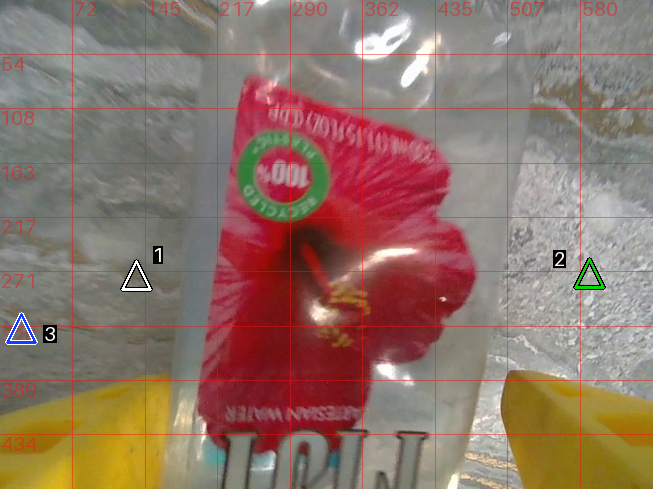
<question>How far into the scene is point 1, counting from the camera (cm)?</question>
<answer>10.9 cm</answer>
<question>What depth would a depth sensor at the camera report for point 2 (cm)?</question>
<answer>12.0 cm</answer>
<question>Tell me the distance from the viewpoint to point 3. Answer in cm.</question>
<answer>10.8 cm</answer>
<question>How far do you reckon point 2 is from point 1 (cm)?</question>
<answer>13.2 cm</answer>
